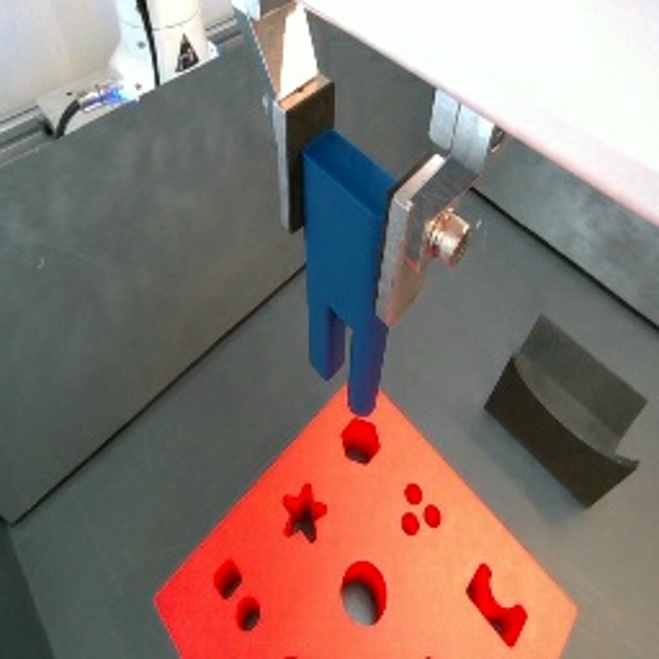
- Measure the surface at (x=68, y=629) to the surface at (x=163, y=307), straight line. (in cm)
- Best guess: 22.9 cm.
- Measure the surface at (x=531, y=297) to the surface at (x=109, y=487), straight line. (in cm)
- Best guess: 51.3 cm.
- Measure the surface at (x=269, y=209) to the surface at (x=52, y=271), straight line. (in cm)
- Best guess: 23.0 cm.
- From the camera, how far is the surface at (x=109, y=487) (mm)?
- 384 mm, roughly.
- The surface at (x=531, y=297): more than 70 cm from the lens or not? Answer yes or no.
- no
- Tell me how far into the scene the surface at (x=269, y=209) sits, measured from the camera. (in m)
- Roughly 0.486 m.
